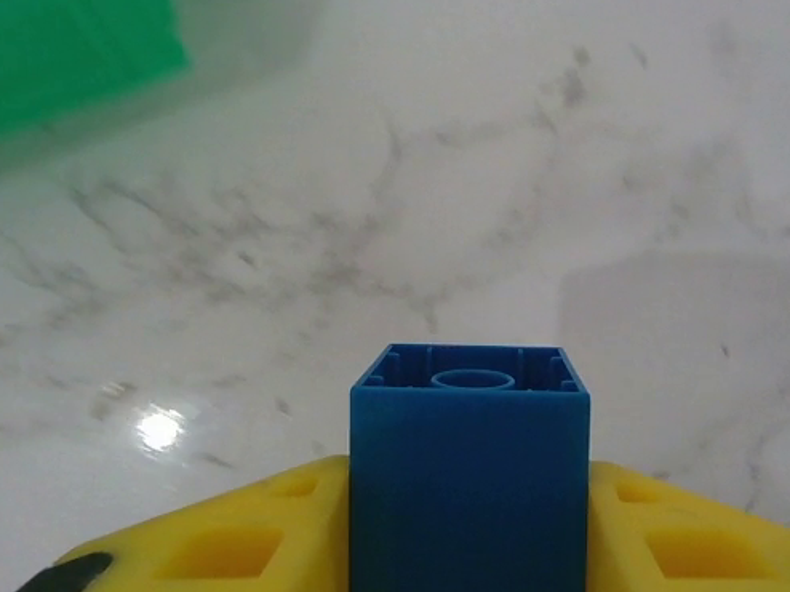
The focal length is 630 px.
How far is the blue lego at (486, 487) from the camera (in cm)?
8.2
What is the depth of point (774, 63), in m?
0.160
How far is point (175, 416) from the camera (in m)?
0.170
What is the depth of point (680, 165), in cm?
16.1
